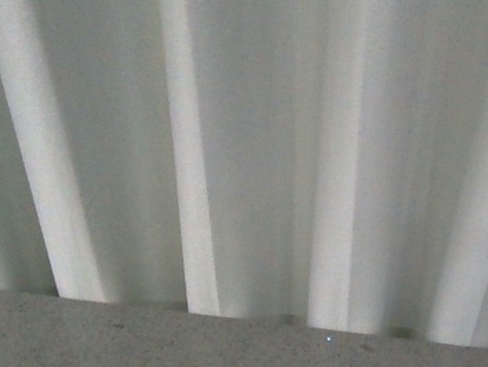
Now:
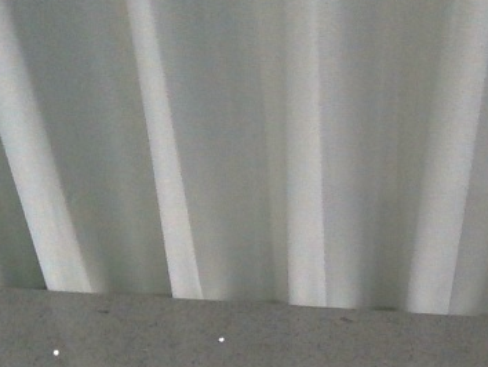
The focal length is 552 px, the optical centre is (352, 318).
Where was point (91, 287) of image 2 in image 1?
[105, 297]
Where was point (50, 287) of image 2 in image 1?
[62, 294]
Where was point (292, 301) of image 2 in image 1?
[311, 323]
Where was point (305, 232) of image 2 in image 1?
[331, 257]
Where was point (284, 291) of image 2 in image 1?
[303, 312]
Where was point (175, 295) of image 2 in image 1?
[192, 311]
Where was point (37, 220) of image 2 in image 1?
[53, 227]
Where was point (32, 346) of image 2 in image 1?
[45, 363]
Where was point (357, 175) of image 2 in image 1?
[390, 204]
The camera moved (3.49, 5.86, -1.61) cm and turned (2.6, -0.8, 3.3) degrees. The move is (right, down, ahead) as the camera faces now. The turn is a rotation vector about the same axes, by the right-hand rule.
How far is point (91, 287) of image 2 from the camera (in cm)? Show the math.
Match in image 1: (105, 297)
Lens distortion: small
Without the rotation = (105, 297) rotated by (-2.6, 0.8, -3.3) degrees = (114, 336)
Parallax in y = 336 - 287 = 49 px
Pixels from centre = 336 - 318 = 18 px
Depth = (focal length × move down - pixels from centre × move ahead) / parallax = (552 × 5.86 - 18 × (-1.61)) / 49 = (3234.72 - (-28.98)) / 49 = 3263.7 / 49 = 66.6 cm
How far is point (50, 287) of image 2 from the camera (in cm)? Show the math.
Match in image 1: (62, 294)
Lens distortion: small
Without the rotation = (62, 294) rotated by (-2.6, 0.8, -3.3) degrees = (72, 336)
Parallax in y = 336 - 287 = 49 px
Pixels from centre = 336 - 318 = 18 px
Depth = (focal length × move down - pixels from centre × move ahead) / parallax = (552 × 5.86 - 18 × (-1.61)) / 49 = (3234.72 - (-28.98)) / 49 = 3263.7 / 49 = 66.6 cm
